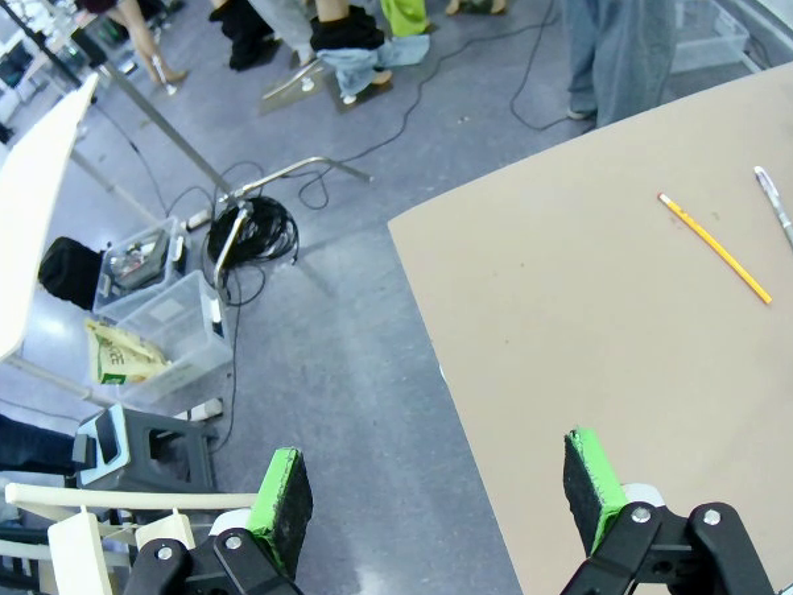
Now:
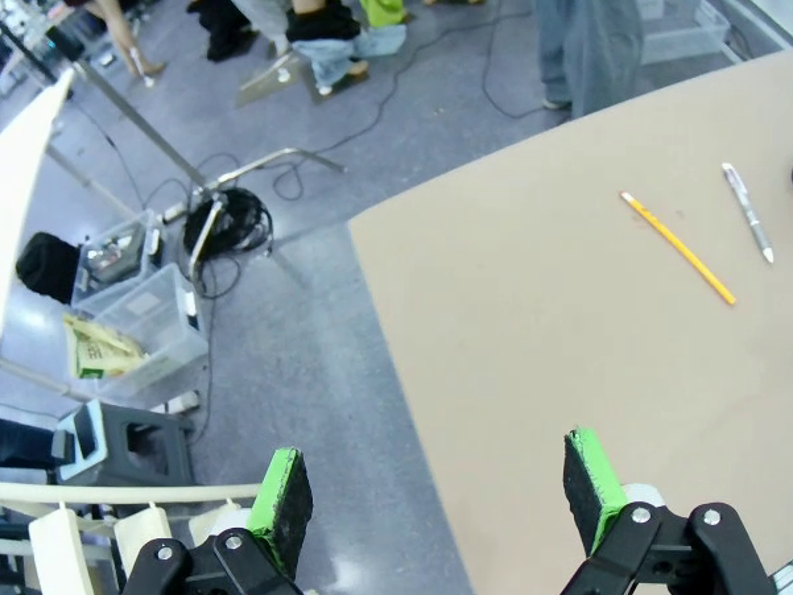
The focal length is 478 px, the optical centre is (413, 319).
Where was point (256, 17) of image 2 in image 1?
[279, 26]
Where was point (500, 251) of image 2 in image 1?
[542, 252]
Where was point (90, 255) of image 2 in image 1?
[112, 261]
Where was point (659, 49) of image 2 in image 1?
[680, 59]
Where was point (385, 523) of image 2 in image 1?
[410, 531]
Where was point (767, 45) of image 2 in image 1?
[785, 54]
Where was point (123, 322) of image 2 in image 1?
[146, 328]
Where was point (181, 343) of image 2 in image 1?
[205, 350]
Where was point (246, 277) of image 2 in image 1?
[271, 285]
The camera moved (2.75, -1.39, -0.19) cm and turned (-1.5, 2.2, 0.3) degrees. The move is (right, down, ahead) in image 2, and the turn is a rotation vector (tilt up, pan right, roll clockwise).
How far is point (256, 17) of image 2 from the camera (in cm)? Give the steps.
Same point in image 1: (279, 26)
Lens distortion: too large to triangulate
Estimated depth ≈ 204.8 cm
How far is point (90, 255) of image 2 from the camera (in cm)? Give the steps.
Same point in image 1: (112, 261)
Lens distortion: too large to triangulate
Estimated depth ≈ 198.5 cm
